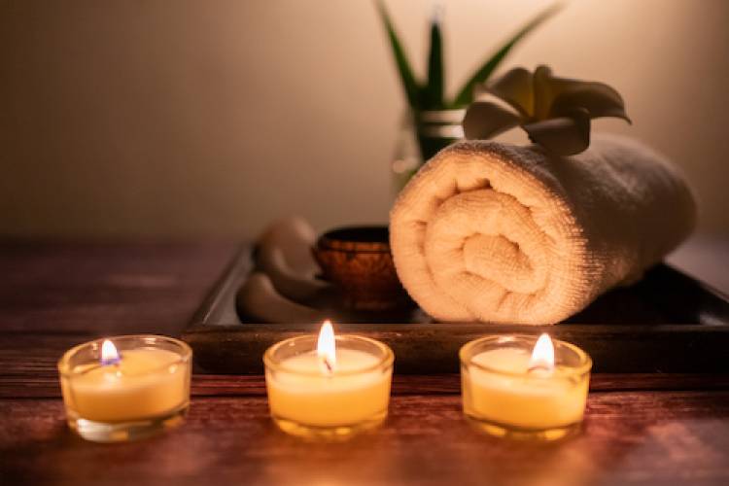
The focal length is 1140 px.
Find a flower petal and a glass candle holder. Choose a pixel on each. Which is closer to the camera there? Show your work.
Flower petal: pixel (590, 101), depth: about 57.4 cm
Glass candle holder: pixel (125, 387), depth: about 47.6 cm
Compare the depths: 47.6 < 57.4
Closer: glass candle holder
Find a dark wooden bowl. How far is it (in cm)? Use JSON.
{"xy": [362, 267], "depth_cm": 60.5}
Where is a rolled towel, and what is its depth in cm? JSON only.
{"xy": [533, 228], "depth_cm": 53.2}
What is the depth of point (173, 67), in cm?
92.3
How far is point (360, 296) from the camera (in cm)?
61.8
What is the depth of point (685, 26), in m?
0.917
